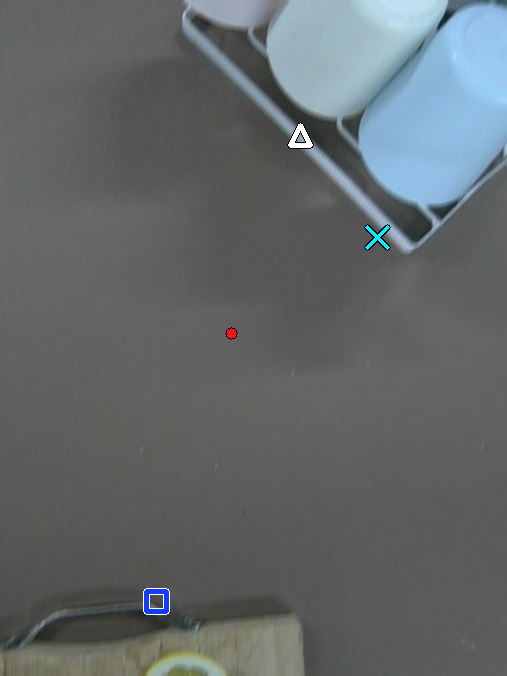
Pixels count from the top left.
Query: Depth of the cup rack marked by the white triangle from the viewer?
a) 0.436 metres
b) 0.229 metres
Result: a
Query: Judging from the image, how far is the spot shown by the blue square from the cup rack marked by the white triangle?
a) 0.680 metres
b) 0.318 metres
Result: b
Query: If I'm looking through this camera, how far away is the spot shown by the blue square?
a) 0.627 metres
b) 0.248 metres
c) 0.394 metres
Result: c
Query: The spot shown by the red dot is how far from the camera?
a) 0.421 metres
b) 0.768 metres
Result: a
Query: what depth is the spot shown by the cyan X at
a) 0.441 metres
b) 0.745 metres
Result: a
